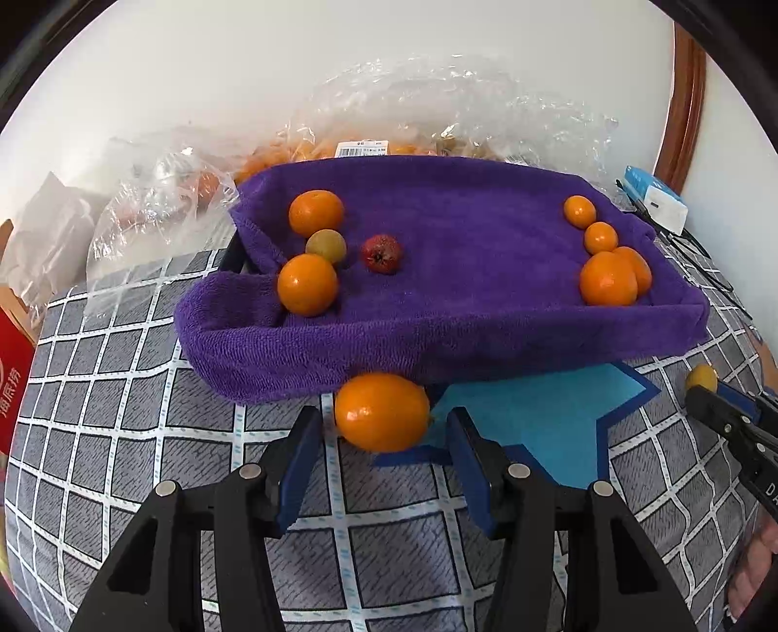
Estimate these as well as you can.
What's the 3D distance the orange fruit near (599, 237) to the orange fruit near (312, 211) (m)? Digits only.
0.221
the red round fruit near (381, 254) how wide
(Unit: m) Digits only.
0.024
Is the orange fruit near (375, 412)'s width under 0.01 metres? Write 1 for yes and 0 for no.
0
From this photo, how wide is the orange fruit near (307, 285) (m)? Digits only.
0.031
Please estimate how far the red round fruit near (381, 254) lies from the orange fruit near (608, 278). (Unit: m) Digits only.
0.137
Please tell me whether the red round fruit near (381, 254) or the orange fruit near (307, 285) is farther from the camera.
red round fruit
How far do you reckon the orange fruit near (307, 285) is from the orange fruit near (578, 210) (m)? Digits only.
0.248
